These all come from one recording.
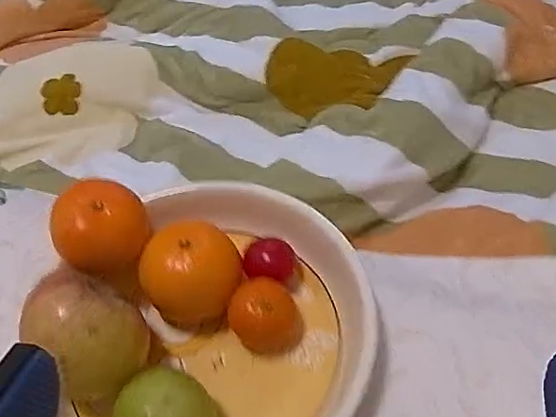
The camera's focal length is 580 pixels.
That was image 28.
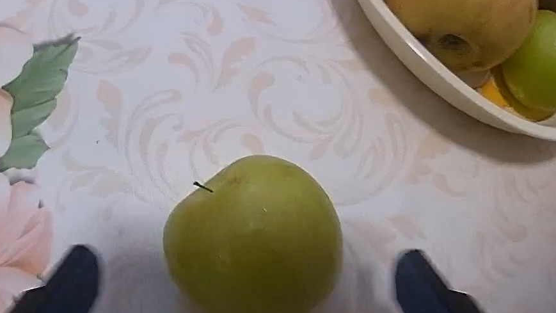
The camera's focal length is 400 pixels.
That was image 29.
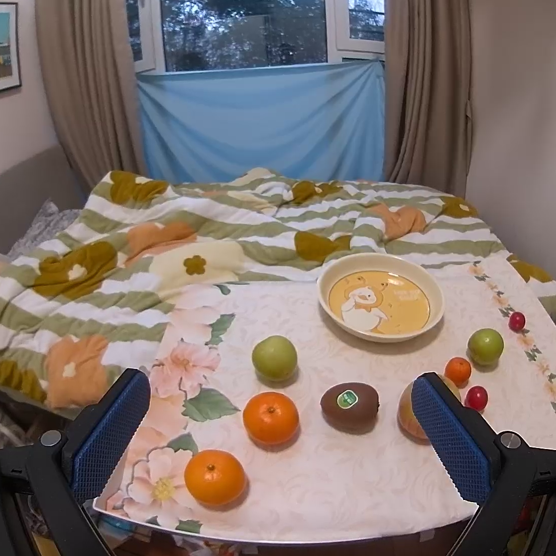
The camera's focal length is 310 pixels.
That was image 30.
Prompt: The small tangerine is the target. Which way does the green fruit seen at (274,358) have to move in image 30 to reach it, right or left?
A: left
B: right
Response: B

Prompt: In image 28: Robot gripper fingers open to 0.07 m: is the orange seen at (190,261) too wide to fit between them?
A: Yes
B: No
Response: B

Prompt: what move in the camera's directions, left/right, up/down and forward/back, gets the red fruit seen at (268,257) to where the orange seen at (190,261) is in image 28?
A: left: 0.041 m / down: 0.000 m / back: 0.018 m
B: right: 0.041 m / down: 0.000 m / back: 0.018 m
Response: A

